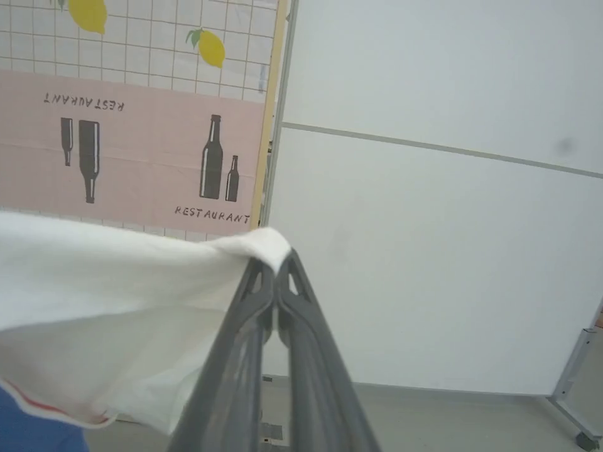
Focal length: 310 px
Find the real distance, not the image one, between the spot at (346, 287) and the spot at (338, 159). Answer: Approx. 12.1 in
Can you measure the spot at (530, 218) to the spot at (69, 43)? Answer: Approx. 40.6 in
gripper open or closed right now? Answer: Closed, pinching something.
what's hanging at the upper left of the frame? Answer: It's a sheet of fabric or similar covering with lemons on a grid and a pink band showing bottles.
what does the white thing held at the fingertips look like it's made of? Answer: It looks like soft cloth.
how far apart the spot at (5, 172) and the spot at (323, 265) Answer: Approx. 28.2 in
Please compute the straight-line distance between the plain white partition panel seen at (458, 252) and the spot at (527, 50). Answer: Approx. 18.4 in
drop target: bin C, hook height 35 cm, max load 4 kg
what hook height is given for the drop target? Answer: The hook height is 35 cm.
